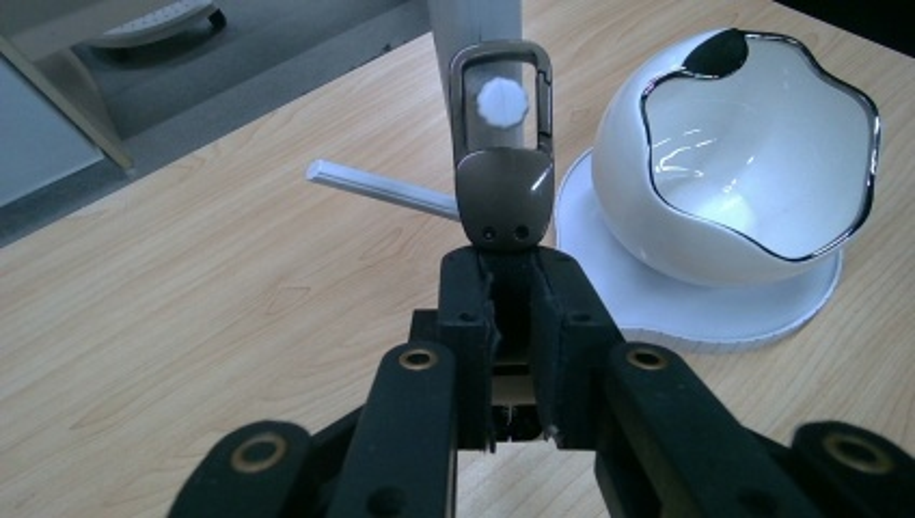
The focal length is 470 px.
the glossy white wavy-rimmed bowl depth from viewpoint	278mm
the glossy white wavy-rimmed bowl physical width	133mm
